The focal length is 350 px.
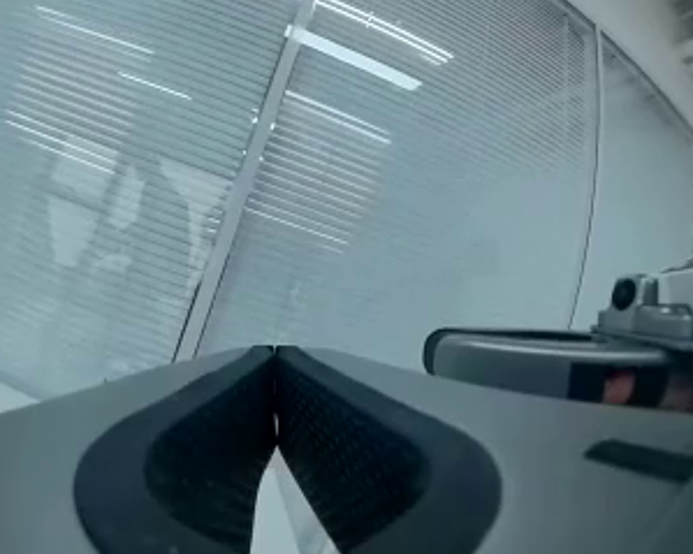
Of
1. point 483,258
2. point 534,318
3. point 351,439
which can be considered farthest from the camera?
point 534,318

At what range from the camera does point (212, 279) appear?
681mm

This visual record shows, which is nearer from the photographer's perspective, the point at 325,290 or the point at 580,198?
the point at 325,290

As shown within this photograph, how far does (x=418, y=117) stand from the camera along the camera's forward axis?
81.2 centimetres

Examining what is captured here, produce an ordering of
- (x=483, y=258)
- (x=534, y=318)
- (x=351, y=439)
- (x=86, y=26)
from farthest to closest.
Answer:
1. (x=534, y=318)
2. (x=483, y=258)
3. (x=86, y=26)
4. (x=351, y=439)

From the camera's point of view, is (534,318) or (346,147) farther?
(534,318)

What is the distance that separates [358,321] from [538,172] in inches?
27.20

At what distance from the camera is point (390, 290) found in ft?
2.772

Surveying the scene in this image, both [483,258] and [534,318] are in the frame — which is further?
[534,318]

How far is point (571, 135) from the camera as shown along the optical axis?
103.5 centimetres

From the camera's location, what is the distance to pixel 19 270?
0.537m

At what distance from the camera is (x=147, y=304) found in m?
0.657

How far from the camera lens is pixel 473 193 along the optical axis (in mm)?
900

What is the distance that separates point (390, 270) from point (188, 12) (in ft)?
2.501

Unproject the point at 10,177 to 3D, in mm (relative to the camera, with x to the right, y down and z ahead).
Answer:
(-686, -167, 493)

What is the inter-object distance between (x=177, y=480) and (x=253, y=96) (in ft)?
2.484

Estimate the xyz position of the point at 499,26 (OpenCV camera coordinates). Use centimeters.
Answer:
(51.3, -72.3, 88.6)

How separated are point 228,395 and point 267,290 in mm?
674

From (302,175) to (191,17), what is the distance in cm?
45.0

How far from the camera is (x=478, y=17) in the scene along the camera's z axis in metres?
0.855

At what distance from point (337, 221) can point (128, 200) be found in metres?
0.451

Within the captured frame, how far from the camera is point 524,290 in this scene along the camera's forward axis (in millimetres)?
1011

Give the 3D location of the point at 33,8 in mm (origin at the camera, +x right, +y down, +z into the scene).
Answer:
(-689, -574, 422)
